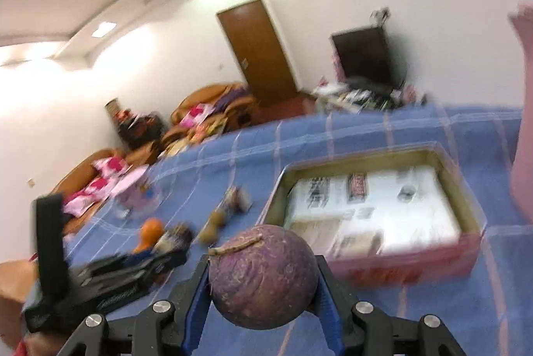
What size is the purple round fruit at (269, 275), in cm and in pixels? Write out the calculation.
Real size ~ 4.4 cm
Edge pixels: (211, 295), (315, 260)
Apparent size = sqrt((315 - 211)**2 + (295 - 260)**2) = 110 px
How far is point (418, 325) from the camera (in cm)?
6.1
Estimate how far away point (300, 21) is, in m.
2.530
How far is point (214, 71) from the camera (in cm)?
380.5
